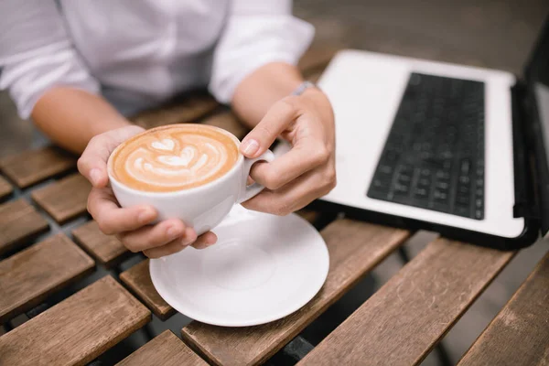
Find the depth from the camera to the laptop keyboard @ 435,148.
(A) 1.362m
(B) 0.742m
B
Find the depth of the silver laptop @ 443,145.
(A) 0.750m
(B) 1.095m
A
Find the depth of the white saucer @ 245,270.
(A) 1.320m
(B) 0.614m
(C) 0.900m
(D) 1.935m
B
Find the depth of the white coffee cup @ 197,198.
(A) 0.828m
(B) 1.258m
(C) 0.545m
C
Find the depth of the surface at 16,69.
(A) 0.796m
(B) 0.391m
A
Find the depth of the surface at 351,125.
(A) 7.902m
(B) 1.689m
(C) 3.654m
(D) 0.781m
D
